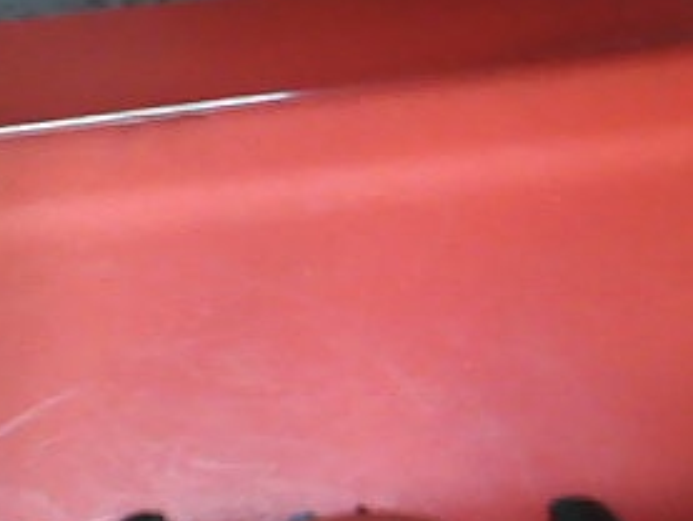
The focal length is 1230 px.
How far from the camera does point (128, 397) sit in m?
0.226

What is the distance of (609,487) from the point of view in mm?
210

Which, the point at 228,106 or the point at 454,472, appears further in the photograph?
the point at 228,106

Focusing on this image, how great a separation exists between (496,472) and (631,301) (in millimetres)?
39

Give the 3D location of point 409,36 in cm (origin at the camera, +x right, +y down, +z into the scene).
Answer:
(1.1, -4.0, 22.0)

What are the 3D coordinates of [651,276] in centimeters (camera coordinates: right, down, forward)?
(5.4, 0.3, 22.0)

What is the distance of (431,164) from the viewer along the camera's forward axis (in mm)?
231

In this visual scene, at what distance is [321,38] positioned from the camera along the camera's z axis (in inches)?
8.62

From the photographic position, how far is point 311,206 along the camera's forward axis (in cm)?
23.2

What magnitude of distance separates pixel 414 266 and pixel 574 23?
0.052 m

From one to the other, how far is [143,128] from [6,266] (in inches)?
1.46

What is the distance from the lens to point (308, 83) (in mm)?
234

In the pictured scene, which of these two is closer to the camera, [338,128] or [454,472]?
[454,472]

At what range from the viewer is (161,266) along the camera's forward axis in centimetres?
23.2

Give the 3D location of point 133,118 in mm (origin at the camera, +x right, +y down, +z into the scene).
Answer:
(-41, -28, 241)

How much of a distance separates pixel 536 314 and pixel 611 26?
0.053 metres

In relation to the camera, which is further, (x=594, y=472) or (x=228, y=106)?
(x=228, y=106)

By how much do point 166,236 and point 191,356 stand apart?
0.079 feet

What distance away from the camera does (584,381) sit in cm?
21.6

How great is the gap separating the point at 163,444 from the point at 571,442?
2.85 inches

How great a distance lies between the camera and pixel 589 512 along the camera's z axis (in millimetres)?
111
